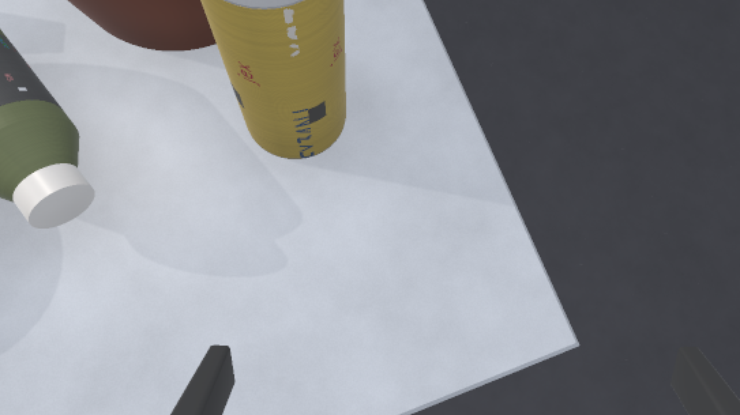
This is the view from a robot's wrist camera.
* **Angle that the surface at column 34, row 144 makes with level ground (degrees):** 40°
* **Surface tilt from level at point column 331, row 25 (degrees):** 90°
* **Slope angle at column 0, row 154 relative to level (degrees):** 33°
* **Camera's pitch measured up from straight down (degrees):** 19°
